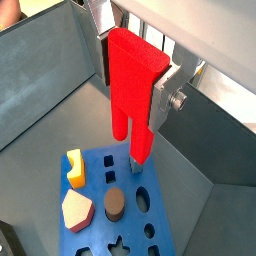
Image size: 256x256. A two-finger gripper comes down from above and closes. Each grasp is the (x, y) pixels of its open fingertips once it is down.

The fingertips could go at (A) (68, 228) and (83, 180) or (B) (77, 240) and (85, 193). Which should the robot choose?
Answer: B

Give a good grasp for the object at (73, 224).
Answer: [[64, 234], [92, 195]]

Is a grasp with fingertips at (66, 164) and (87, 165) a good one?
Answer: Yes

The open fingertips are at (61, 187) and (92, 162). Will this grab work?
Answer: Yes

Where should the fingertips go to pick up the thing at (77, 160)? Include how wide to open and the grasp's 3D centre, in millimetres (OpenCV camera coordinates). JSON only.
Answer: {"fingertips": [[62, 177], [93, 164]], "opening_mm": 71, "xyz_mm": [-108, 74, 358]}

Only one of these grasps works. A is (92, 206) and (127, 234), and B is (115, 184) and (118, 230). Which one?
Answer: B

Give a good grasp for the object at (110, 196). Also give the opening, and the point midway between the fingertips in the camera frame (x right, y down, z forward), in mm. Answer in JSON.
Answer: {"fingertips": [[100, 208], [129, 203]], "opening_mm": 62, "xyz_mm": [-22, 124, 329]}

